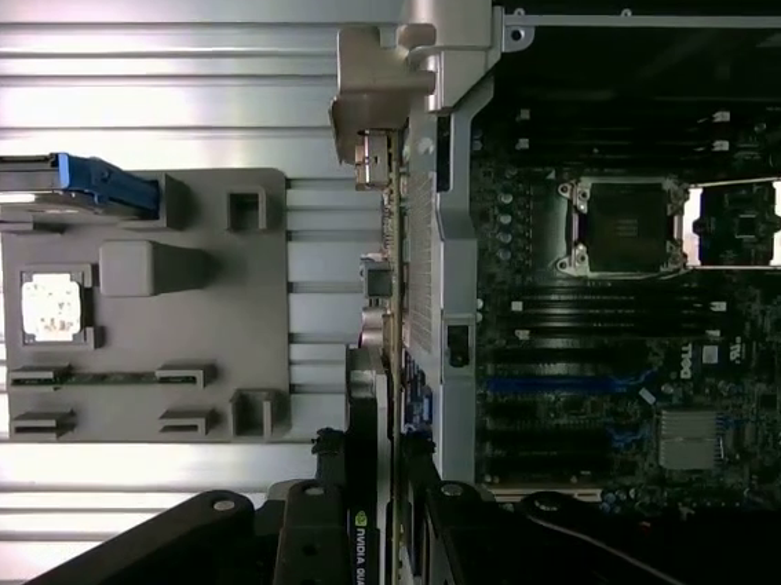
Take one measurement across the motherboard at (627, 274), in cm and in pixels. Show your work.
Physical size: about 30.9 cm
Endpoints: (627, 101), (627, 512)
Apparent size = 512 - 101 = 411 px
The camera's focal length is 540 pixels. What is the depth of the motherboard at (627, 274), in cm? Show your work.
Depth = focal length * physical size / apparent size = 540 * 30.9 / 411 = 40.6 cm
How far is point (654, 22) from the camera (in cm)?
25.0
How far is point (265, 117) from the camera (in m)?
0.416
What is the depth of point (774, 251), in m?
0.357
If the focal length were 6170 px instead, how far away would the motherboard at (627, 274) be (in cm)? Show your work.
Depth = focal length * physical size / apparent size = 6170 * 30.9 / 411 = 463.9 cm
